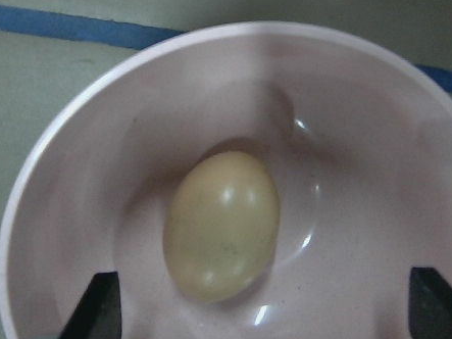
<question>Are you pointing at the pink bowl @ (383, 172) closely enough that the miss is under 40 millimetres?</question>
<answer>No.</answer>
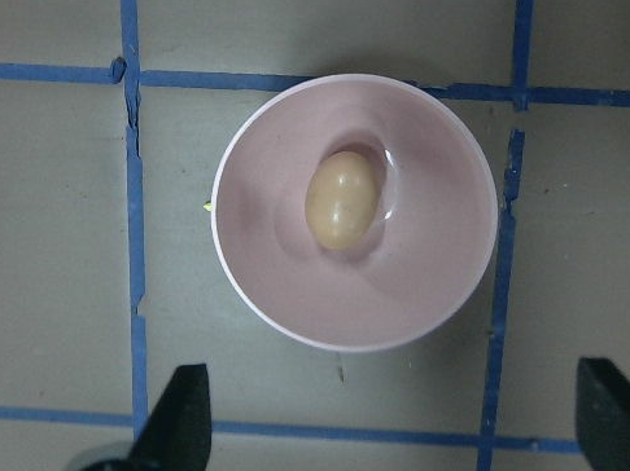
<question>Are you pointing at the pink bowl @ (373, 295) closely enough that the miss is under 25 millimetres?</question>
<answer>No.</answer>
